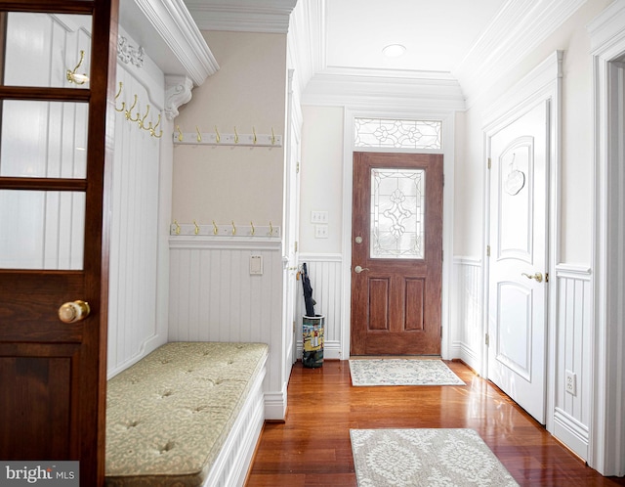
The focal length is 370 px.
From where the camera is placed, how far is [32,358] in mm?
913

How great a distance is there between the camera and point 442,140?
347cm

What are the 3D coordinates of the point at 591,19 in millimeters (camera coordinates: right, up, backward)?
(1457, 1171, -1916)

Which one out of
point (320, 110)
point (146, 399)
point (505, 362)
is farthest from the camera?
point (320, 110)

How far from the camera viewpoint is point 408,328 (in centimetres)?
344

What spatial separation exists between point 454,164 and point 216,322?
2.60 metres

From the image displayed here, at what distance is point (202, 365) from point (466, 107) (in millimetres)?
3208

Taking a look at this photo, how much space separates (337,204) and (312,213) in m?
0.24

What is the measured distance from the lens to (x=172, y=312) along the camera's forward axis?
2.13 metres

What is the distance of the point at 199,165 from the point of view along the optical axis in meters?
2.14

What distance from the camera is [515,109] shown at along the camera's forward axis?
8.43 feet

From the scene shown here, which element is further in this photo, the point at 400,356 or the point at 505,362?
the point at 400,356

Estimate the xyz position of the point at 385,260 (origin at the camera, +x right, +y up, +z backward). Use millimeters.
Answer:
(679, -159, -3420)

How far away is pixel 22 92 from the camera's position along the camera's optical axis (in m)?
0.93

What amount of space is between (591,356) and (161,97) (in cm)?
258

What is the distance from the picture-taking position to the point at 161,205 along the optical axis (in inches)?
79.0

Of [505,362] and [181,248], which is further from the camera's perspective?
[505,362]

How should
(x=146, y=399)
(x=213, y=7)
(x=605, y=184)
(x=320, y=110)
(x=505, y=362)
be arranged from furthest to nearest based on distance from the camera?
(x=320, y=110)
(x=505, y=362)
(x=213, y=7)
(x=605, y=184)
(x=146, y=399)

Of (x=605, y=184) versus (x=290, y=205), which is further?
(x=290, y=205)

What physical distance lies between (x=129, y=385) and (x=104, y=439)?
54 centimetres

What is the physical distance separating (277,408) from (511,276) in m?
1.83

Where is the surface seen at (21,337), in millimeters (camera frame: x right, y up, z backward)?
(-723, -235, -913)

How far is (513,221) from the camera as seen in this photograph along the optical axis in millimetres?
2596
